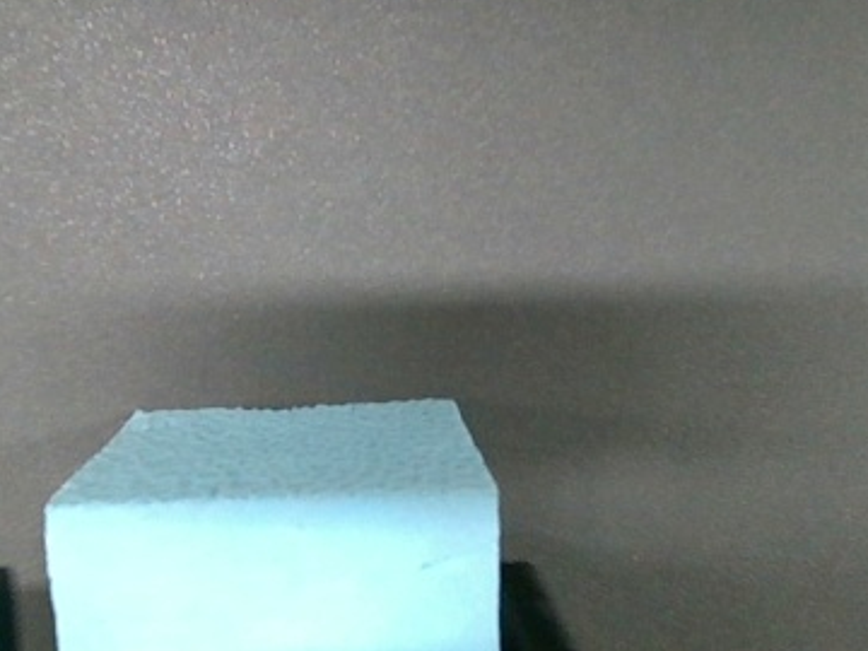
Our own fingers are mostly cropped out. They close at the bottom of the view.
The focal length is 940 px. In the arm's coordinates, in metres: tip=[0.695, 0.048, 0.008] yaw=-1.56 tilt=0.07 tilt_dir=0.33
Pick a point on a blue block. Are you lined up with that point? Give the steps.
Blue block: pixel (278, 620)
Going straight down, the gripper lands at: (255, 636)
Error right in the picture ≈ 0.008 m
Error up in the picture ≈ 0.023 m
Picture right, in the arm's axes = (cos(yaw), sin(yaw)) = (cos(-1.56), sin(-1.56)) = (0.011, -1.000)
Picture up, in the arm's axes = (-sin(yaw), cos(yaw)) = (1.000, 0.011)
Move = error right × picture right + error up × picture up = 0.008 × (0.011, -1.000) + 0.023 × (1.000, 0.011) = (0.023, -0.008) m
Target = tip + move = (0.695, 0.048) + (0.023, -0.008) = (0.718, 0.040) m
Distance to move = √(0.023² + (-0.008)²) = 0.024 m
Lined up (within 0.02 m)? 0.024 ≥ 0.02, so no
